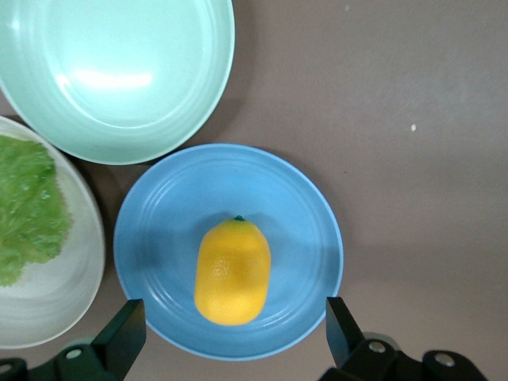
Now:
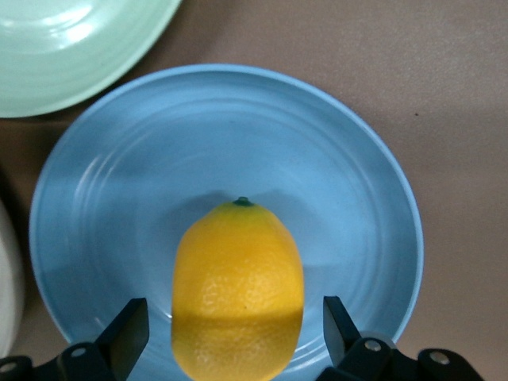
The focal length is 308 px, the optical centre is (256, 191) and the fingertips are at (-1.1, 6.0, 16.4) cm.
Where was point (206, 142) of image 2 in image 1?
[220, 182]
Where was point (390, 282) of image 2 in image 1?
[327, 272]
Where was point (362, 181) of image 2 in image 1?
[311, 210]
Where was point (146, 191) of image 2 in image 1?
[182, 209]
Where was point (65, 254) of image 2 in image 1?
[131, 244]
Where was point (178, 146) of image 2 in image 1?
[203, 183]
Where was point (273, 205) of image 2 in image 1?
[257, 221]
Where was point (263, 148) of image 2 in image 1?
[254, 187]
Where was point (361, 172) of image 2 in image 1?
[311, 205]
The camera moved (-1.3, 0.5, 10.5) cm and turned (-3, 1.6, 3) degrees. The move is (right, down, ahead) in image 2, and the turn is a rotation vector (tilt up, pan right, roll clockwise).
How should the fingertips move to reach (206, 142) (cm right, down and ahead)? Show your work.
Same point in image 1: (220, 182)
Lens distortion: small
With the camera's turn undone = (220, 182) rotated by (3, -1.6, -3) degrees = (210, 168)
Disparity in y = 168 - 142 = 26 px
Pixels from centre = 168 - 191 = -23 px
Depth = (focal length * move down - pixels from centre * move ahead) / disparity = (308 * 0.5 - (-23) * 10.5) / 26 = (154 - (-241.5)) / 26 = 395.5 / 26 = 15.2 cm
Right of the camera = (x - centre x) * depth / focal length = (206 - 256) * 15.2 / 308 = -2.5 cm
Down from the camera = (y - centre y) * depth / focal length = (142 - 191) * 15.2 / 308 = -2.4 cm
From the fingertips = (right, down, depth) - fingertips = (-2.5, -2.4, 15.2) - (-1.1, 6.0, 16.4) = (-1.4, -8.4, -1.2) cm
Between the fingers? no
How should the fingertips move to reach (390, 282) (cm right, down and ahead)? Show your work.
Same point in image 1: (327, 272)
Lens distortion: small
With the camera's turn undone = (327, 272) rotated by (3, -1.6, -3) degrees = (321, 251)
Disparity in x = 321 - 390 = -69 px
Pixels from centre = 321 - 256 = 65 px
Depth = (focal length * move right - pixels from centre * move ahead) / disparity = (308 * (-1.3) - 65 * 10.5) / (-69) = (-400.4 - 682.5) / (-69) = -1082.9 / (-69) = 15.7 cm
Right of the camera = (x - centre x) * depth / focal length = (390 - 256) * 15.7 / 308 = 6.8 cm
Down from the camera = (y - centre y) * depth / focal length = (282 - 191) * 15.7 / 308 = 4.6 cm
From the fingertips = (right, down, depth) - fingertips = (6.8, 4.6, 15.7) - (-1.1, 6.0, 16.4) = (7.9, -1.4, -0.7) cm
Between the fingers? no
